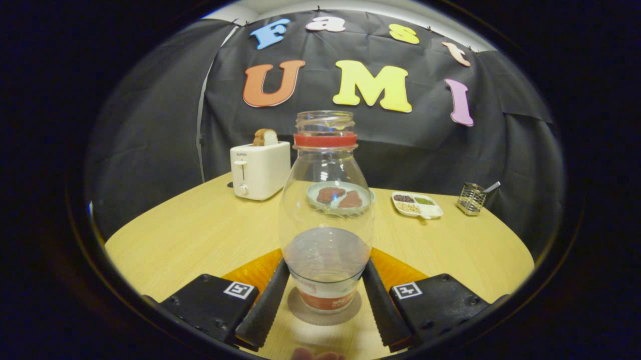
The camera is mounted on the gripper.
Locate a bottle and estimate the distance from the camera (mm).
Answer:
[325, 209], 84 mm
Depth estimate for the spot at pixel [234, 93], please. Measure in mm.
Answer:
595 mm.
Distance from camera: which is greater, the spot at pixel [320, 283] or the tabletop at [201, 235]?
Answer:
The tabletop at [201, 235].
